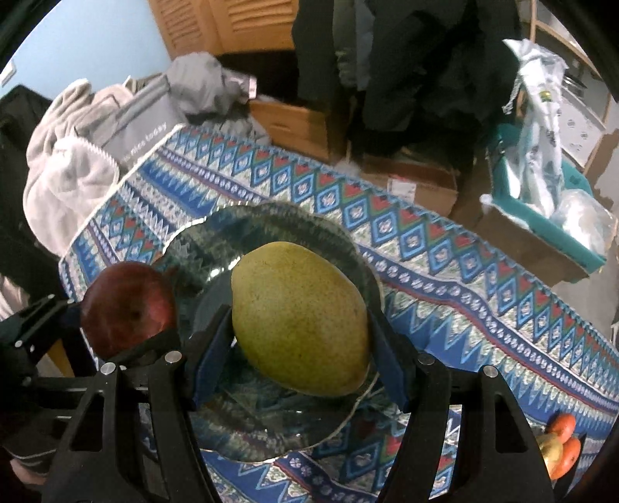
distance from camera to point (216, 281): 25.4cm.
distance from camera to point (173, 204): 32.7cm.
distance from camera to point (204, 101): 57.1cm.
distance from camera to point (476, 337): 16.6cm.
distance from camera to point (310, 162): 29.8cm.
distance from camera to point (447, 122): 39.0cm.
